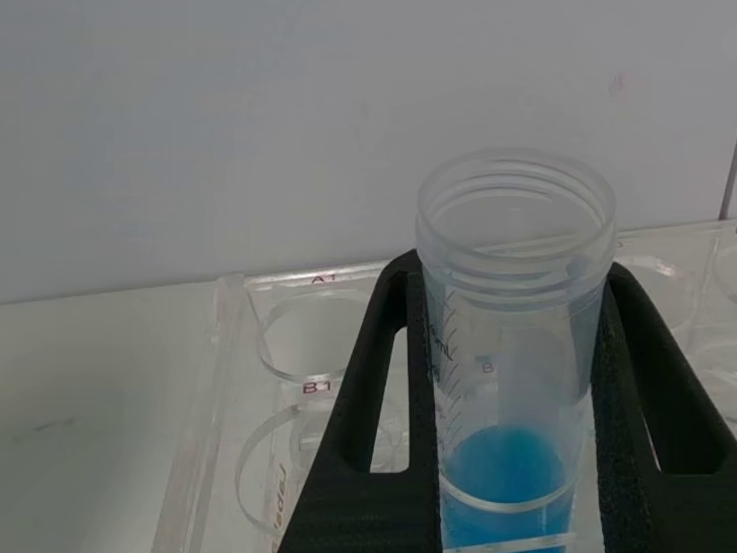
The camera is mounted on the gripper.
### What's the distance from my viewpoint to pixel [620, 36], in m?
0.23 metres

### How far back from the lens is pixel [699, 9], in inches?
9 inches

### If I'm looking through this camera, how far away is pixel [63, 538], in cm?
23 centimetres

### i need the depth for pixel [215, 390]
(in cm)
27 centimetres

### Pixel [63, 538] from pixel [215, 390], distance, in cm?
7 centimetres

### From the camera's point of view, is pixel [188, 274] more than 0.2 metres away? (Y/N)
Y

